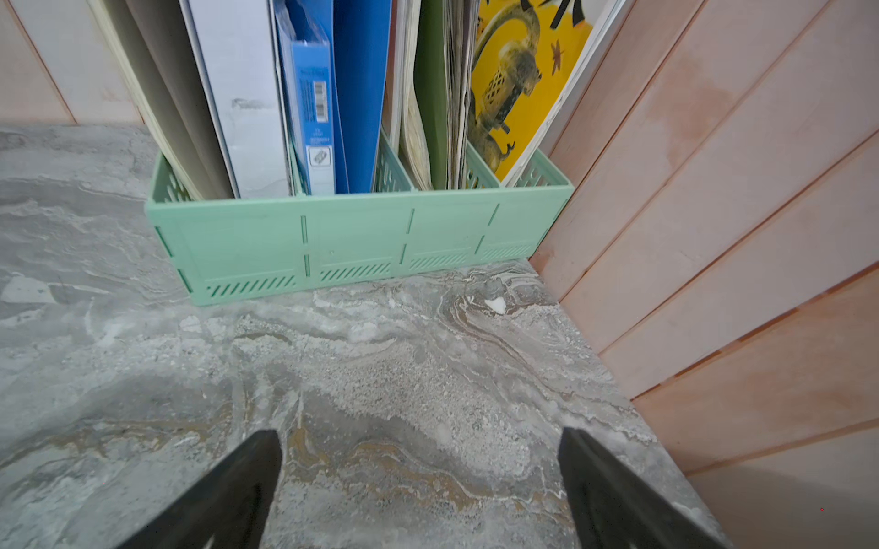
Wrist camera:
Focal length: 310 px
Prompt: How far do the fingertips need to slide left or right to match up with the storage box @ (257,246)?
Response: That's 4.5 inches to the left.

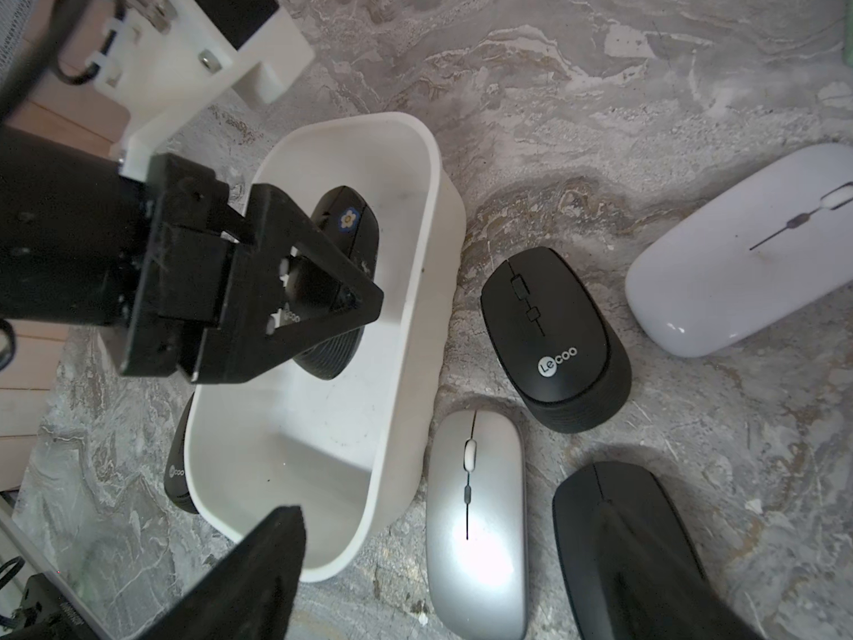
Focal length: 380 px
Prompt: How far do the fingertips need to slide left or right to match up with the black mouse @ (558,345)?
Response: That's 2.0 inches to the right.

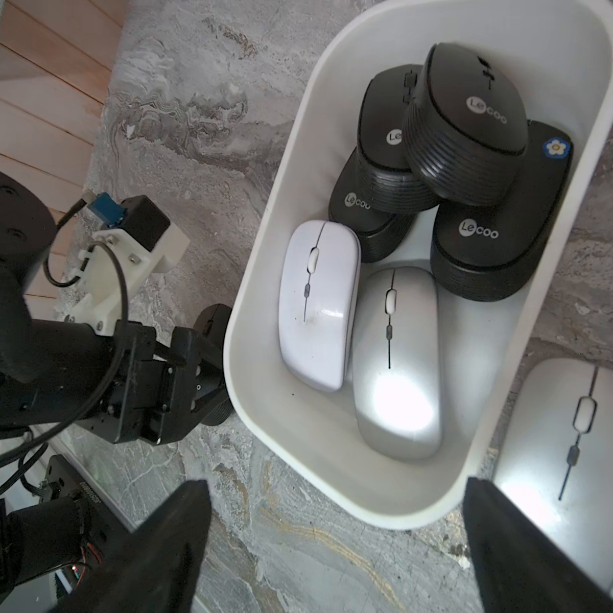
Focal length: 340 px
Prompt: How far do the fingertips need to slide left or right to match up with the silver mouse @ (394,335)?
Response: That's 1.3 inches to the right.

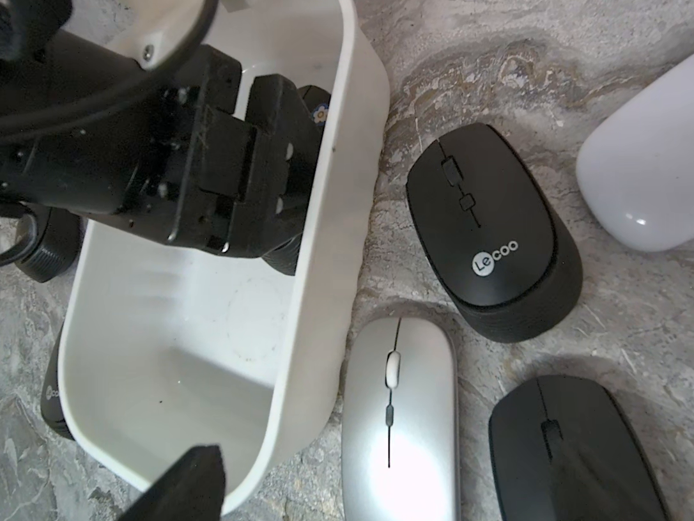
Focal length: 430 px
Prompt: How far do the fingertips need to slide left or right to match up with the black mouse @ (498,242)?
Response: That's 1.7 inches to the right.

